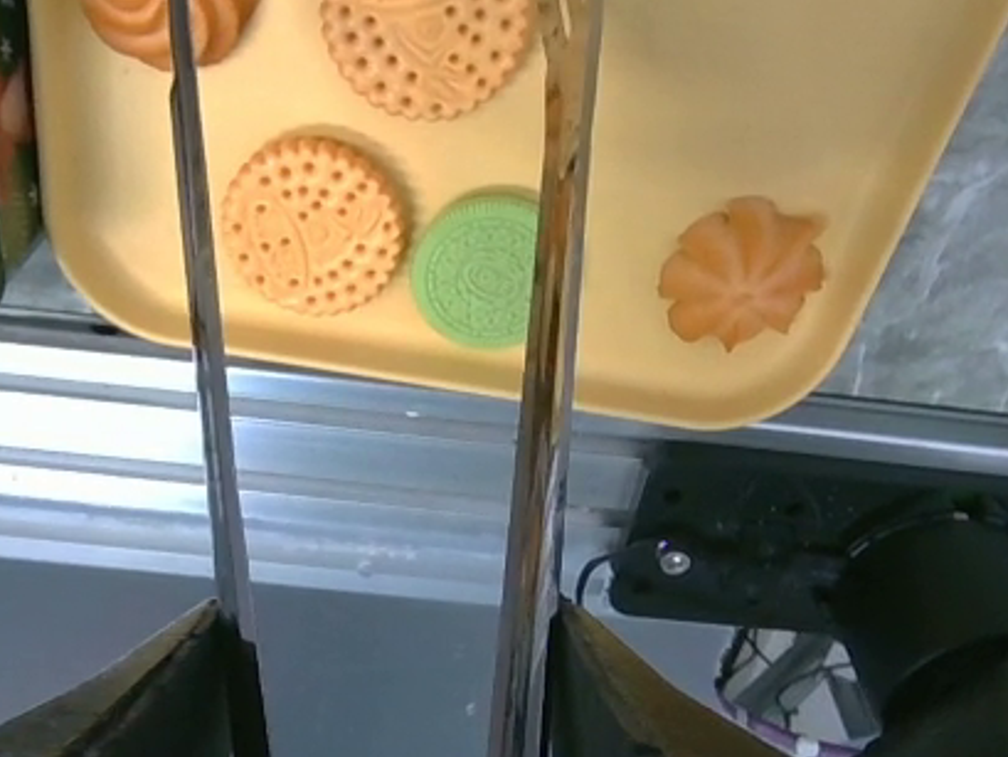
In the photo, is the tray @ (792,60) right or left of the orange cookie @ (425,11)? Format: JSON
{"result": "right"}
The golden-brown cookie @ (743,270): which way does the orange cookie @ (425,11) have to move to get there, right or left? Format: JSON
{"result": "right"}
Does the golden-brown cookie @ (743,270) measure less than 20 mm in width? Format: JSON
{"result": false}
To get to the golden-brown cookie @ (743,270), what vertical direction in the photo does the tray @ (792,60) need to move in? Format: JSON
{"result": "down"}
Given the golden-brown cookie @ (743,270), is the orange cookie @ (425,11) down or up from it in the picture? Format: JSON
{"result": "up"}
